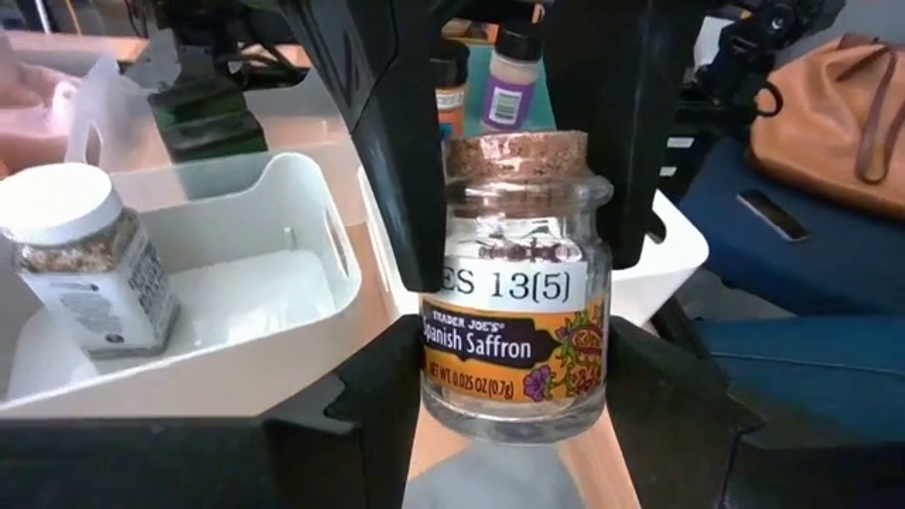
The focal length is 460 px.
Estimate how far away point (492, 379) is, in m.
0.084
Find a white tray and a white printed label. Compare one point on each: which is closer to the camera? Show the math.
White tray: pixel (252, 245), depth ≈ 31.9 cm
White printed label: pixel (488, 284), depth ≈ 8.1 cm
Compare the depths: 8.1 < 31.9
Closer: white printed label
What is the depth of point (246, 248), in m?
0.319
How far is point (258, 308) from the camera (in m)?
0.300
